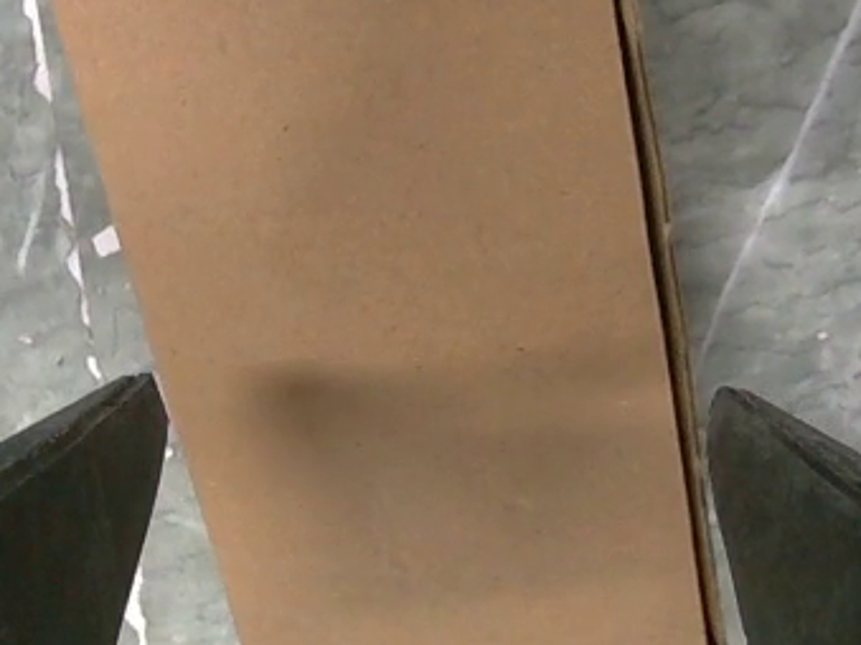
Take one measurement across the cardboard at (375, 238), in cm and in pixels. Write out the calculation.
Real span ≈ 9.3 cm
Edges: (138, 286), (661, 181)
Span in the image = √((661 − 138)² + (286 − 181)²) = 533 px
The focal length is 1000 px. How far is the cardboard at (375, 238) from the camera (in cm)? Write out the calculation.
Depth = focal length × real span ÷ span in the image = 1000 × 9.3 ÷ 533 = 17.4 cm
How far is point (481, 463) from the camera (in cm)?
18.4
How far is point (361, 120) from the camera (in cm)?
16.7
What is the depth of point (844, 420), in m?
0.238
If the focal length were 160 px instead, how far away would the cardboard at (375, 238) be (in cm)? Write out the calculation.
Depth = focal length × real span ÷ span in the image = 160 × 9.3 ÷ 533 = 2.8 cm
